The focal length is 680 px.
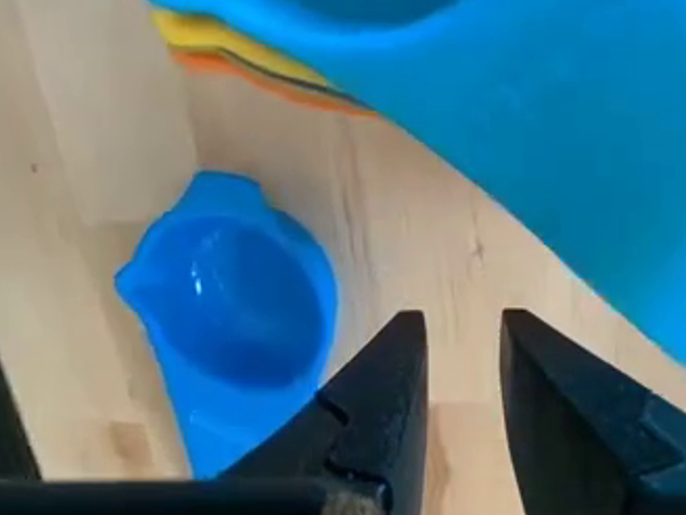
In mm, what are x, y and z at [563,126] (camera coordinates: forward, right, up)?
(84, 28, 17)

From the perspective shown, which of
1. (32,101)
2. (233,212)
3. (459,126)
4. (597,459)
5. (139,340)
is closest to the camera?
(597,459)

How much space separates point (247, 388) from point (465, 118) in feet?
0.379

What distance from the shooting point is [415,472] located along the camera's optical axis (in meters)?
0.083

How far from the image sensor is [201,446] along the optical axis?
199mm

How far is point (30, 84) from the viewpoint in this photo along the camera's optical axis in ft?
0.635

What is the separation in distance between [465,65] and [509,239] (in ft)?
0.285

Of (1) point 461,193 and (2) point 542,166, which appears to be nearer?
(2) point 542,166

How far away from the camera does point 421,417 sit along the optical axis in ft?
0.282

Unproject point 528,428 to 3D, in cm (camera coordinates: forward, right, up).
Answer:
(8.8, 2.4, -2.2)

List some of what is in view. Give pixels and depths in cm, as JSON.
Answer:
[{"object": "lone blue cup", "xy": [229, 304], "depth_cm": 18.8}]

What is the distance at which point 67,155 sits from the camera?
199 millimetres

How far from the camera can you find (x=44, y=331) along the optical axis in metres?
0.230

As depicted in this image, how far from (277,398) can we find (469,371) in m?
0.051

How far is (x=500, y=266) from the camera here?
16.7 centimetres

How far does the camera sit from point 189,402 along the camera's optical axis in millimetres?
192

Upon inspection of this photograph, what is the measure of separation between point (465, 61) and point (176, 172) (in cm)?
12.2

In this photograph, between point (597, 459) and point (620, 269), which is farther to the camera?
point (620, 269)
